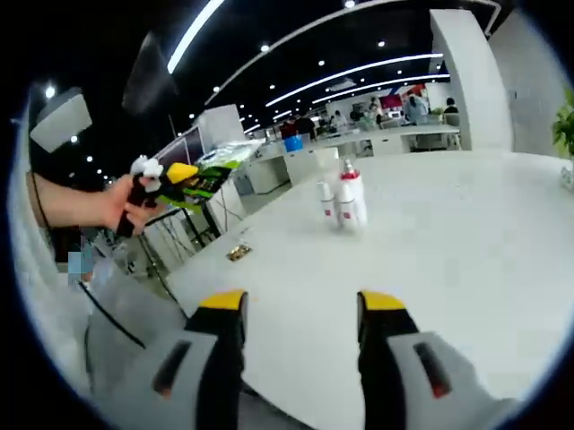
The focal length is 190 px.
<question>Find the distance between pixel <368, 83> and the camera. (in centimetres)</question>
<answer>~453.2cm.</answer>
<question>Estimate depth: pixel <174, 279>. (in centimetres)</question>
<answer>~42.5cm.</answer>
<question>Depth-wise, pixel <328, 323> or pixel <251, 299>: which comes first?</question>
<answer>Pixel <328, 323>.</answer>
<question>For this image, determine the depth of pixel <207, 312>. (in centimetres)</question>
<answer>~7.7cm.</answer>
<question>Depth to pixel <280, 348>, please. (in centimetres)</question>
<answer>~19.8cm.</answer>
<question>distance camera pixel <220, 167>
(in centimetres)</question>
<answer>~23.7cm.</answer>
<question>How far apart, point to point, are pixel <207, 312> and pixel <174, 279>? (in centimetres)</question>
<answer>~49.1cm.</answer>
